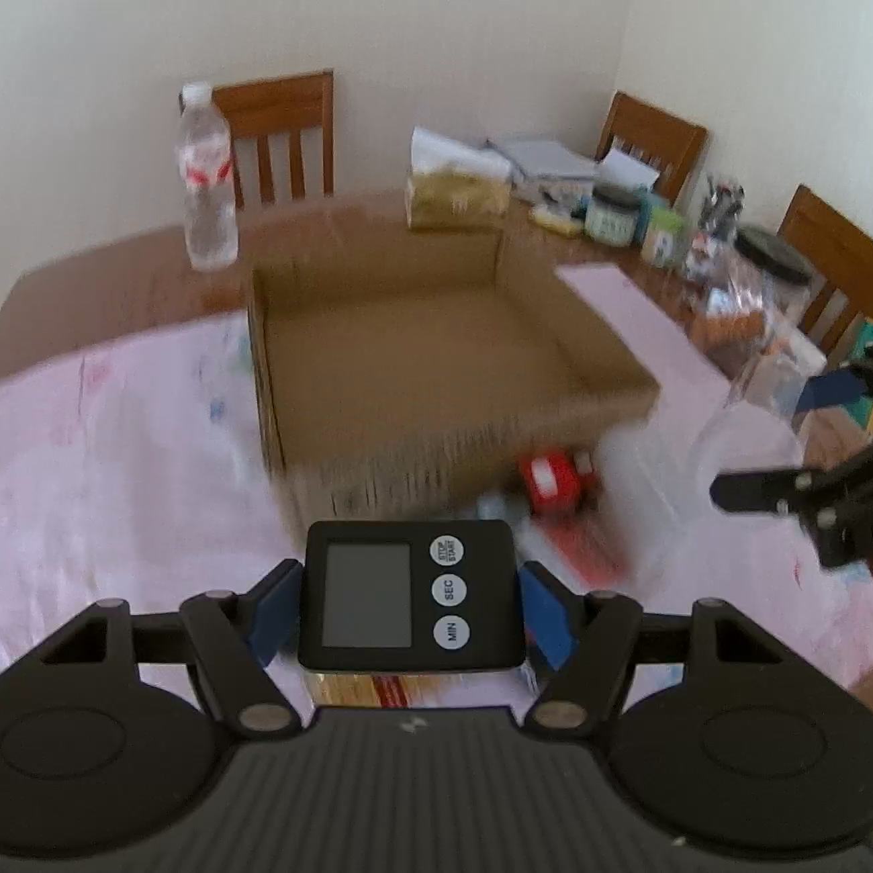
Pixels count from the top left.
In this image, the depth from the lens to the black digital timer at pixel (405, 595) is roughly 0.129 meters.
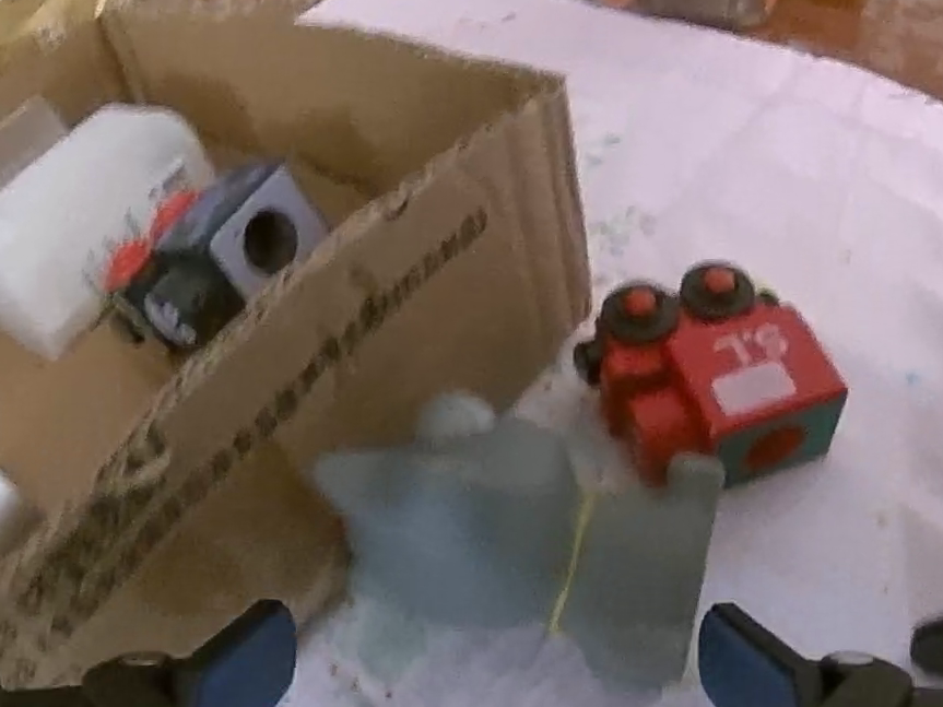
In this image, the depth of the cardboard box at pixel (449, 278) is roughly 0.162 meters.
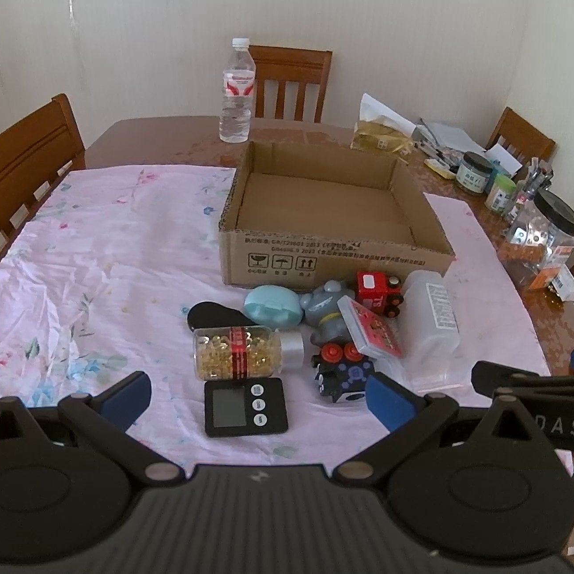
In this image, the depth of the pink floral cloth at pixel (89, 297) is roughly 0.333 meters.
